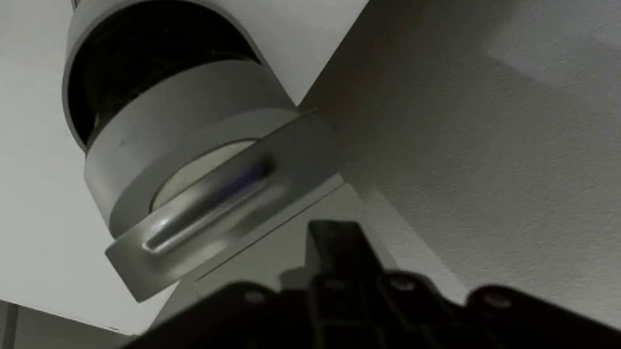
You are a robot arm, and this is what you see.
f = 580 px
Query: Depth-wise, the surface at (x=386, y=53) or the curved grey handle at (x=220, y=201): which comes first?
Result: curved grey handle at (x=220, y=201)
Query: Depth-wise, the surface at (x=553, y=245) or the surface at (x=137, y=166): which comes first?
Result: surface at (x=137, y=166)
Query: Depth-wise, the surface at (x=148, y=325) or the surface at (x=248, y=174): which comes first?
Result: surface at (x=248, y=174)
Query: Camera distance of the surface at (x=39, y=106)? Answer in meters. Digits only.
Result: 0.555
Query: the depth at the surface at (x=53, y=43)? Answer in meters. Digits only.
Result: 0.531
Query: How far do you reckon the surface at (x=39, y=106) is from the curved grey handle at (x=220, y=201)? Answer in meters. Digits only.
Result: 0.440
Query: How much distance lies between the surface at (x=553, y=245) and the surface at (x=53, y=43), point to point? Answer in meters. Digits only.
Result: 0.525
